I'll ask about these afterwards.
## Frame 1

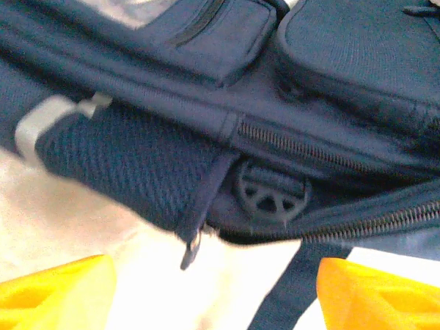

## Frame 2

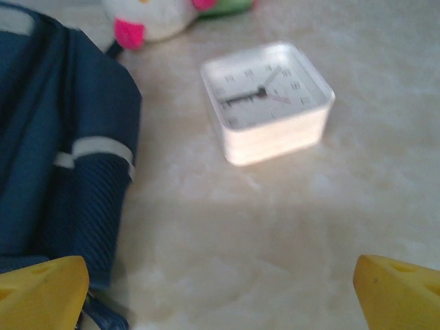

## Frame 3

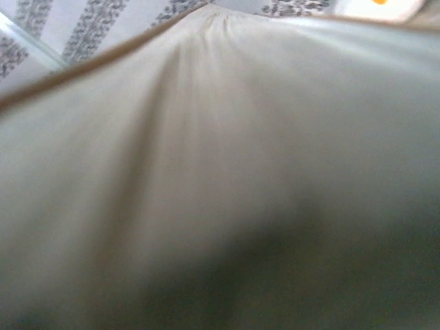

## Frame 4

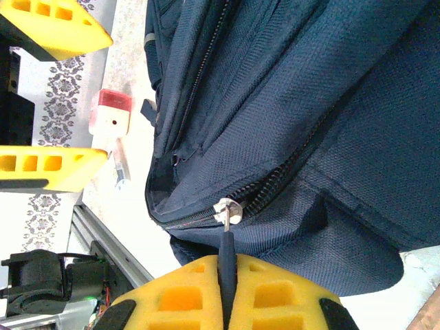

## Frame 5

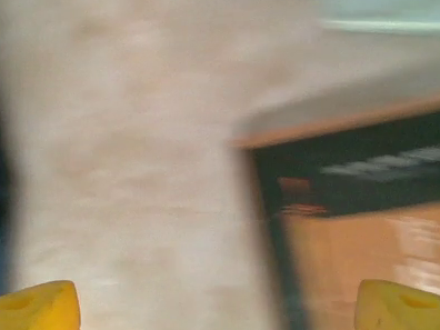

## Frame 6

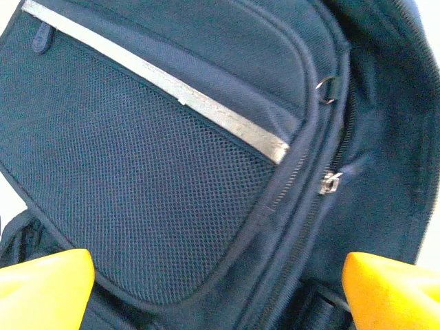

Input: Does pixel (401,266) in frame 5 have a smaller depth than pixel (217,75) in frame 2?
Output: yes
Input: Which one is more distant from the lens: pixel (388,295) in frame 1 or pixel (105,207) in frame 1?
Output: pixel (105,207) in frame 1
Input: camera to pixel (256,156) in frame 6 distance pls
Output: 11.9 cm
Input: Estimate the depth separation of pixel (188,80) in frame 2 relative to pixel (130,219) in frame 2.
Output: 8.8 cm
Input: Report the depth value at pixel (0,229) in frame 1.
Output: 16.1 cm
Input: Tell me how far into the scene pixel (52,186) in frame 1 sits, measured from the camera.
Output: 18.3 cm
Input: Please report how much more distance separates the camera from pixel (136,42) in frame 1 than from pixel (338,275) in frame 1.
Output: 5.4 cm
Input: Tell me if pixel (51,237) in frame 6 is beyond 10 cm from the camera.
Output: yes
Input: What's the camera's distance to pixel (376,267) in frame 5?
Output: 18.5 cm
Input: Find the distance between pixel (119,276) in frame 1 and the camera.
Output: 17.7 cm
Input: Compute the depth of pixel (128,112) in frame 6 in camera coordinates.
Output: 15.2 cm
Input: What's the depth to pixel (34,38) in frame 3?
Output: 78.6 cm
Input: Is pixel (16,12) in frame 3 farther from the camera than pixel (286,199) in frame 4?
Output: yes
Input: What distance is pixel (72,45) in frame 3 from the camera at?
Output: 77.7 cm
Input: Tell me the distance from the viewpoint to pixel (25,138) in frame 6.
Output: 18.9 cm
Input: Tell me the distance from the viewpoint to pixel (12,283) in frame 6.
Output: 7.1 cm
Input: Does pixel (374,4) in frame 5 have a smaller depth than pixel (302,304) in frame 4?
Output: no
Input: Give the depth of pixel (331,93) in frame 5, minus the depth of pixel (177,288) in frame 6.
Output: 7.3 cm
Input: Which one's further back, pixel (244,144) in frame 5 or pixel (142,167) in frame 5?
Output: pixel (142,167) in frame 5
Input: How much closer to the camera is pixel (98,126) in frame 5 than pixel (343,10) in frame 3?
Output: 12.0 cm
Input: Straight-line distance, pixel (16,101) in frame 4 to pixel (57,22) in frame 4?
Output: 7.0 cm
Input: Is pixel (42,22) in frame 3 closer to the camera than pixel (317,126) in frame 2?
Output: no
